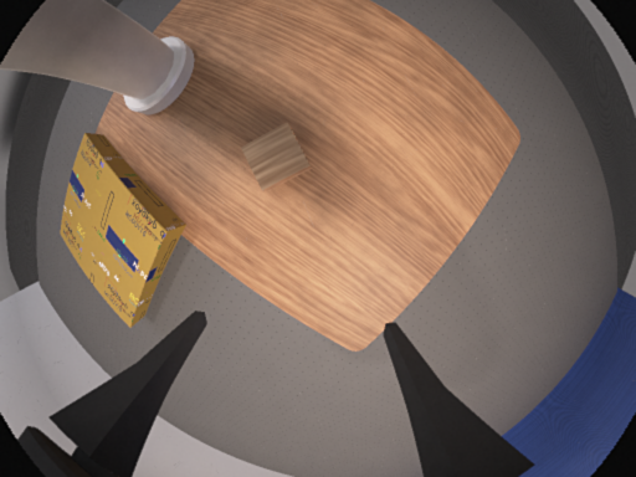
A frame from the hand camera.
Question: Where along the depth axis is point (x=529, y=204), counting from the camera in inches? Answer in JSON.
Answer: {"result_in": 7.0}

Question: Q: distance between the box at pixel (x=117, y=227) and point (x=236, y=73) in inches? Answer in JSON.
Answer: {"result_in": 7.5}

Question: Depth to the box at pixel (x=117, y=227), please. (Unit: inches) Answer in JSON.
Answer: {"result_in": 6.4}

